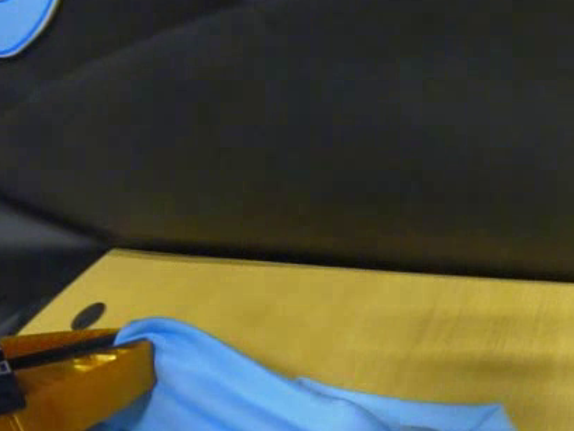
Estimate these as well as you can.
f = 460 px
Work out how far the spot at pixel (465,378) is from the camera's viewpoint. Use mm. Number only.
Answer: 240
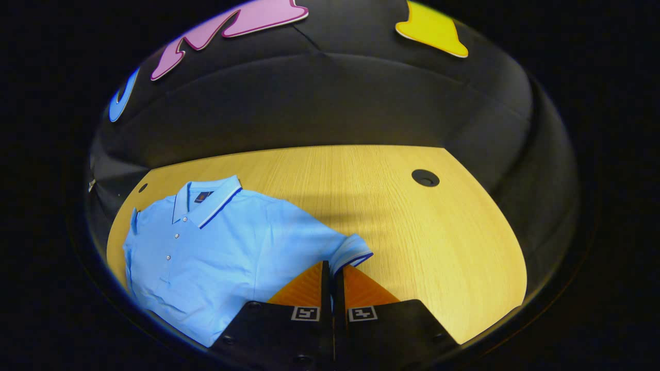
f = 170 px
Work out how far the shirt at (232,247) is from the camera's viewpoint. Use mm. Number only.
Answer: 176
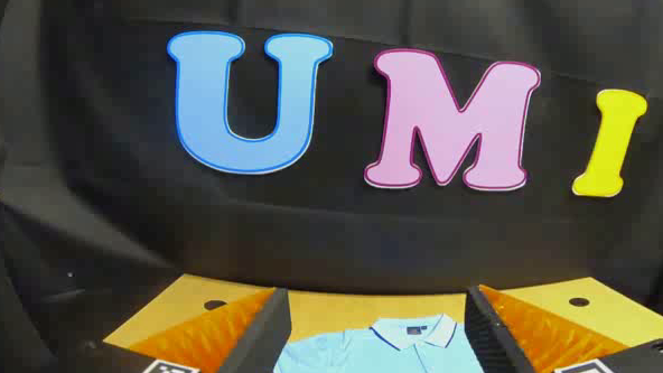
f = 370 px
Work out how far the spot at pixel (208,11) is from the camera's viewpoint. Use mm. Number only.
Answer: 592
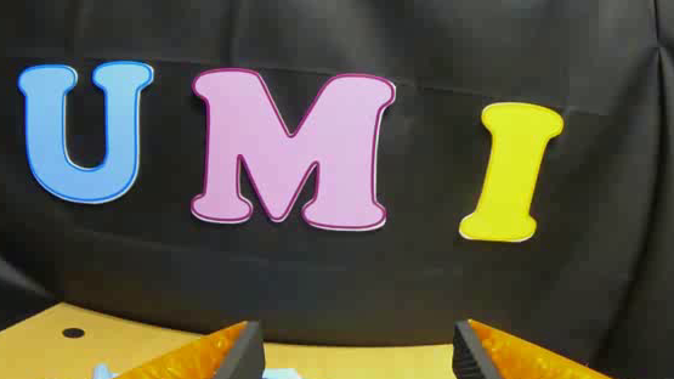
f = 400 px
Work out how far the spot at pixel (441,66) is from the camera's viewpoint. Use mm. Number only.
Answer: 671
